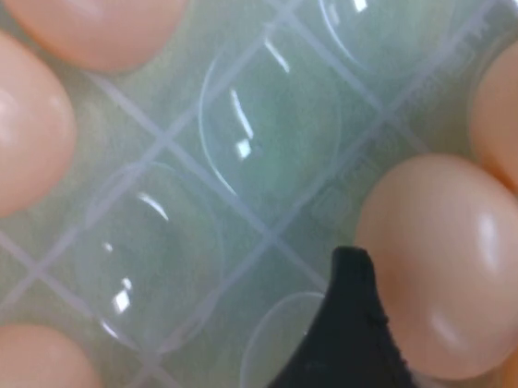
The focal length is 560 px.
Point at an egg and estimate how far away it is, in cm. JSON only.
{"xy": [452, 263], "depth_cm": 12.3}
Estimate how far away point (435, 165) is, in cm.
13.5
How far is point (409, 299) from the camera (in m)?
0.12
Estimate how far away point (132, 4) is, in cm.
12.2
